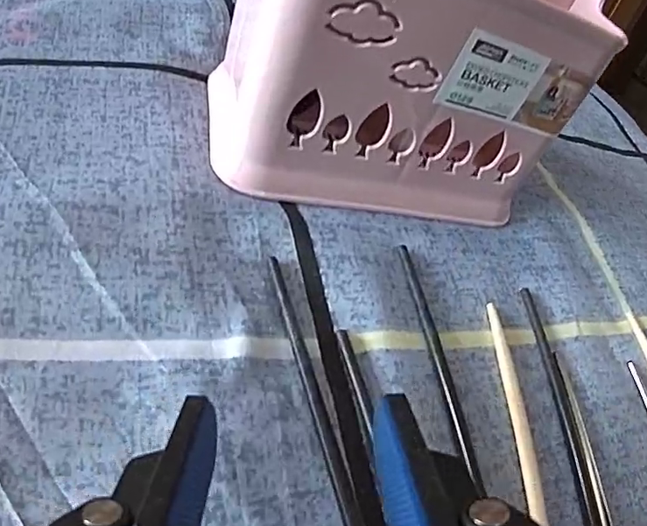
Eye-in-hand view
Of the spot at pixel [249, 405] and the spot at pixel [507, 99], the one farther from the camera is the spot at pixel [507, 99].
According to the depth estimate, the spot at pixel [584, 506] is 16.5 cm from the camera.
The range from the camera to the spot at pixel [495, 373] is 19.2 cm.
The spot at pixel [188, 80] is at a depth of 24.8 cm.
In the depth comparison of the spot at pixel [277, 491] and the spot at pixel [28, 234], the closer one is the spot at pixel [277, 491].
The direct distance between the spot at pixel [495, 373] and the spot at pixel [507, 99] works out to 10.6 cm.
